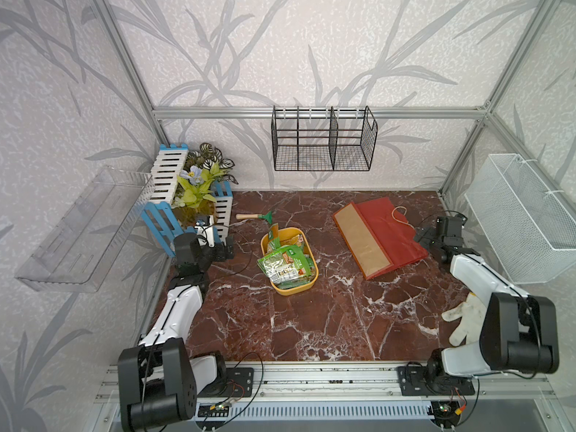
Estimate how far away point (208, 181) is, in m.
0.92
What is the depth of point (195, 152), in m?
1.00
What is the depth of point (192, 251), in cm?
65.9
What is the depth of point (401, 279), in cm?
95.8
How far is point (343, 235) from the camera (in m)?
1.07
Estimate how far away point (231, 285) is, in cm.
94.5
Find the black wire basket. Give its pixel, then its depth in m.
(302, 139), 1.078 m
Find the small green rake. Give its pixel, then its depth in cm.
(269, 217), 116.1 cm
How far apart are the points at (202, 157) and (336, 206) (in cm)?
57.6
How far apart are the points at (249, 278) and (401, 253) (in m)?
0.56
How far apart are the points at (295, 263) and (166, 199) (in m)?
0.46
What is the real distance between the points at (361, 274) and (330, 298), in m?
0.15
